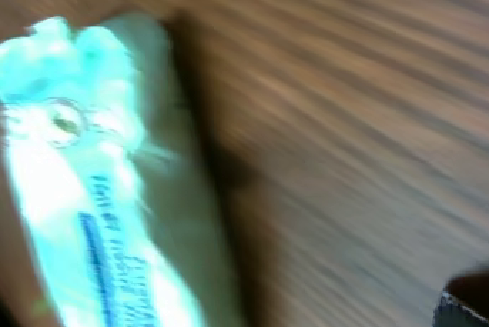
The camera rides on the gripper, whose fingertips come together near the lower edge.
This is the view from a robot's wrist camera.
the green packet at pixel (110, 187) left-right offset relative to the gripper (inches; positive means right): -1.0
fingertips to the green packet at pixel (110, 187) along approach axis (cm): 3.4
